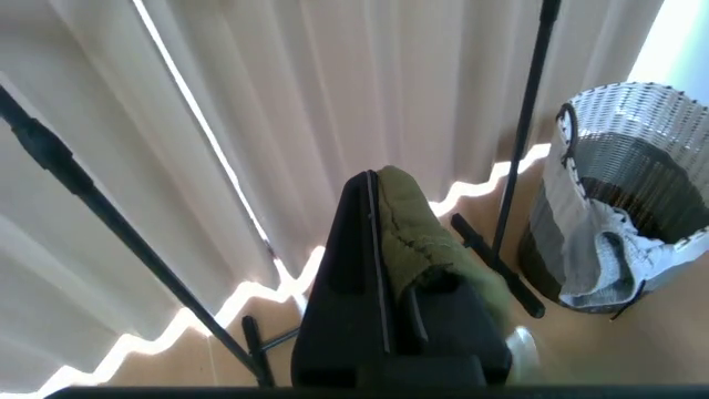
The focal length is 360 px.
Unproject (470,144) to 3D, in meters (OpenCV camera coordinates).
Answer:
(0.365, -0.173, 1.096)

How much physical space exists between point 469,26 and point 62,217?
38.56 inches

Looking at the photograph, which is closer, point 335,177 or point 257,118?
point 257,118

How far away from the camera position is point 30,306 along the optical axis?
2.763 ft

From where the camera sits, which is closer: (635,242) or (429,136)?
(635,242)

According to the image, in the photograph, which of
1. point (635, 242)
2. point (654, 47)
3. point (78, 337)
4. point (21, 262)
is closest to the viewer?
point (635, 242)

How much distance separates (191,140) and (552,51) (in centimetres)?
97.9

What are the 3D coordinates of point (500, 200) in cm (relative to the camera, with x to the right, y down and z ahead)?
(51.6, -0.5, 123.8)

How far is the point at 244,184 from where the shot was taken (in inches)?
33.60

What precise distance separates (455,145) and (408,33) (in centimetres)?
40.0

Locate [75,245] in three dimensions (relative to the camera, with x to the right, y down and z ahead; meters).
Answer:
(-0.608, 0.097, 0.790)

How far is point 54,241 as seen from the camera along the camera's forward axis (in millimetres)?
763

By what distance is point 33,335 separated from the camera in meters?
0.89

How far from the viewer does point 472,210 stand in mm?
1216

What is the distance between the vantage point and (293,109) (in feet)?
2.59

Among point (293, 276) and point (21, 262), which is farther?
point (293, 276)

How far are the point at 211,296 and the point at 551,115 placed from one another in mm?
1217

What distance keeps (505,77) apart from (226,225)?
84.6 cm

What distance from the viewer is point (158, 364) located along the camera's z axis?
1.01 metres

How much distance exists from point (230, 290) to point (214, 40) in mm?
719

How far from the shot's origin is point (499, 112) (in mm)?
1057

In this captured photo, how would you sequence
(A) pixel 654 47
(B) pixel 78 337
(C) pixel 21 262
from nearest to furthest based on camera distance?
(C) pixel 21 262 → (B) pixel 78 337 → (A) pixel 654 47

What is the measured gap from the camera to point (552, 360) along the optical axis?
0.89 meters
